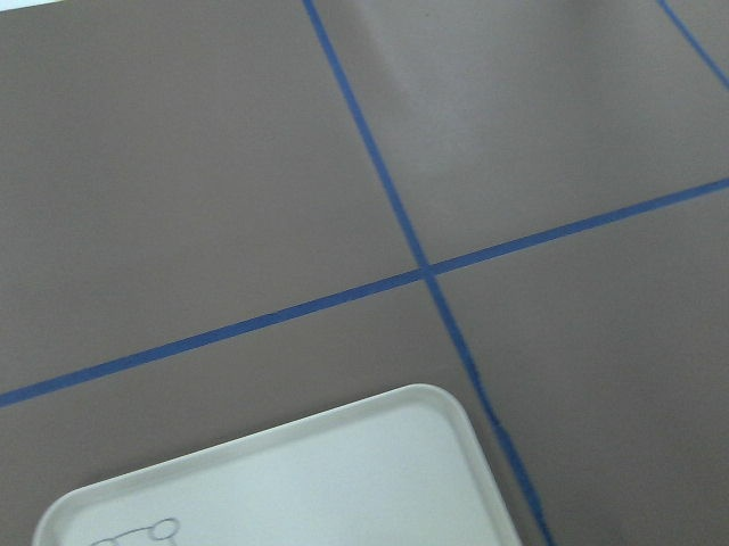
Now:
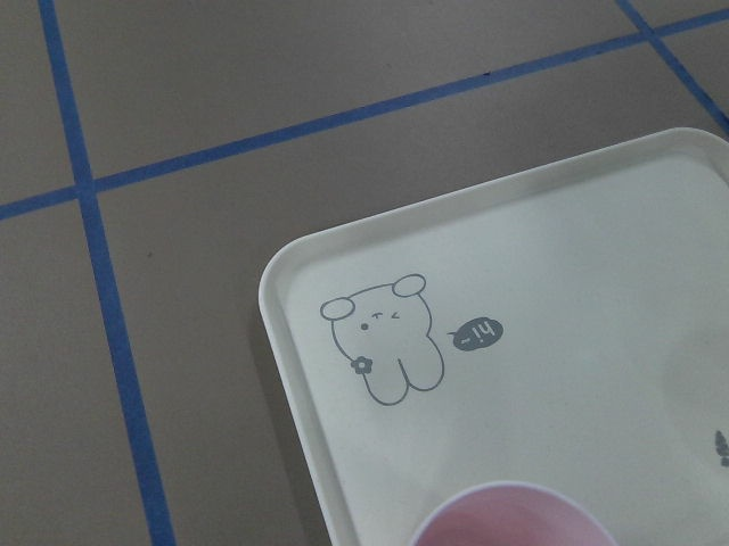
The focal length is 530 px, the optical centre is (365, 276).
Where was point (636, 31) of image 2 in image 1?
[416, 268]
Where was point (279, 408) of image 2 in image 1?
out of view
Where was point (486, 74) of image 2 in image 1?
[274, 316]
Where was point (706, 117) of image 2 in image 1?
[456, 362]
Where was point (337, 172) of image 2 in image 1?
[127, 416]
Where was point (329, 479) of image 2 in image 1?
out of view
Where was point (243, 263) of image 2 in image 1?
[36, 503]
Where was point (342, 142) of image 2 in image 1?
[137, 386]
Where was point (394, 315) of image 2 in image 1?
out of view
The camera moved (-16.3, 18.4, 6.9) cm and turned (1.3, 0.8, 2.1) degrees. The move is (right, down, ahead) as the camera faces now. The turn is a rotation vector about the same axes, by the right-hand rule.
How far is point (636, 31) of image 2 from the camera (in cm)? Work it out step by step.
Match in image 1: (416, 268)
Lens distortion: small
Corrected for the turn = (416, 268) rotated by (-1.3, -0.8, -2.1) degrees = (408, 278)
Shift in y = 278 - 31 = 247 px
Pixels from centre = 278 - 276 = 2 px
Depth = (focal length · move down - pixels from centre · move ahead) / shift = (530 · 18.4 - 2 · 6.9) / 247 = (9752 - 13.8) / 247 = 9738.2 / 247 = 39.4 cm
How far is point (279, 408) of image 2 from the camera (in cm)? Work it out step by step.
Match in image 1: out of view, so can't triangulate
Depth ≈ 26.2 cm
